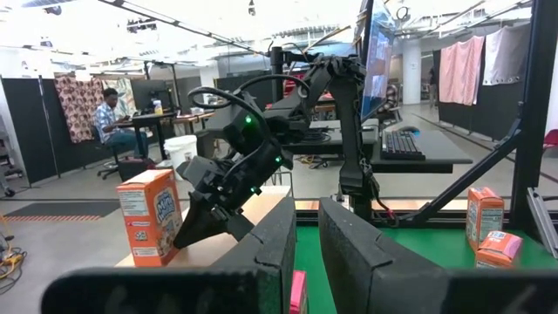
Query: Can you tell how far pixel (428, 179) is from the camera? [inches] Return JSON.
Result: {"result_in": 130.8}
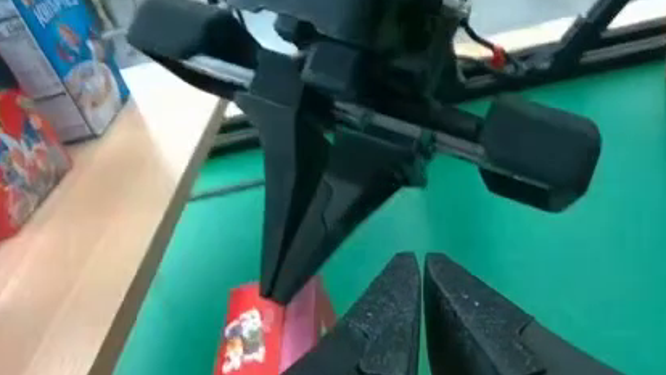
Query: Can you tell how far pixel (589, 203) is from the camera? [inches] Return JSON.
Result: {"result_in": 15.4}
